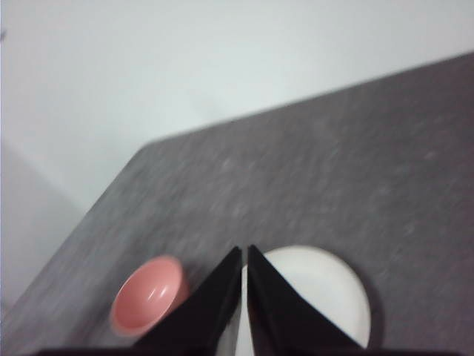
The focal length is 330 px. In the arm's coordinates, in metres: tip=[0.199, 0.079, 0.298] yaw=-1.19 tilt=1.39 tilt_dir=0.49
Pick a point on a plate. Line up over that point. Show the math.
Plate: at (326, 290)
Spot straight below the gripper: below the picture
Offset right in the picture ≈ -0.036 m
Offset up in the picture ≈ 0.188 m
Picture right, in the arm's axes = (cos(yaw), sin(yaw)) = (cos(-1.19), sin(-1.19)) = (0.372, -0.928)
Picture up, in the arm's axes = (-sin(yaw), cos(yaw)) = (0.928, 0.372)
Move = offset right * picture right + offset up * picture up = -0.036 * (0.372, -0.928) + 0.188 * (0.928, 0.372) = (0.161, 0.103) m
Goal = tip + move = (0.199, 0.079) + (0.161, 0.103) = (0.360, 0.182) m
Length of the move = sqrt(0.161^2 + 0.103^2) = 0.191 m
Already lined up (within 0.02 m)? 0.191 >= 0.02, so no
